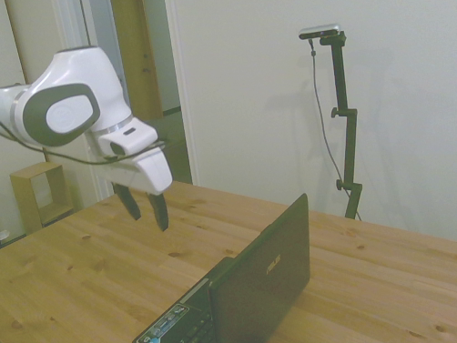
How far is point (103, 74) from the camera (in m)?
0.565
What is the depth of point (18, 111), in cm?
50.8
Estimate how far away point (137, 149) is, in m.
0.567
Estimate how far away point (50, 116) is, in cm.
49.6
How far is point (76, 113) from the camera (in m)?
0.522
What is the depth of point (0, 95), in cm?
56.5
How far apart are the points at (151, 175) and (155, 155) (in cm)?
3.3
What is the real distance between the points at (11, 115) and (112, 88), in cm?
15.1
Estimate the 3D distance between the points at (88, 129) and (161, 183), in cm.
14.4
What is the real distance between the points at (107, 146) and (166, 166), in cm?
10.0
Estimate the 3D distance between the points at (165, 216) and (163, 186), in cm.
9.7
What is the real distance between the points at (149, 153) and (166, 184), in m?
0.059
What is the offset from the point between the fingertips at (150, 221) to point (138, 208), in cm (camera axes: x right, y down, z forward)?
-2.8, -2.0, 2.6
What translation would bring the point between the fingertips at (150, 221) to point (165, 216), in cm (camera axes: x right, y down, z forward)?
3.4, -2.0, -4.2
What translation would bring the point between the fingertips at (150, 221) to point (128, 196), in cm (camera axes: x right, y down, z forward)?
-4.4, -4.7, 0.7
